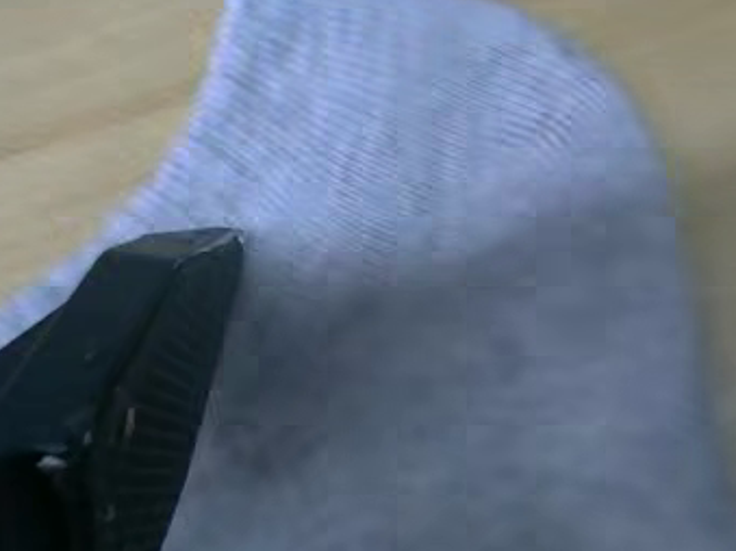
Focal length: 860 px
range to the point at (643,361):
9.7 cm.
the grey sock seen at (424,231) depth from viewpoint:
10.6 cm.
straight-line distance the point at (120,359) to the grey sock seen at (424,231):
4.6 cm.
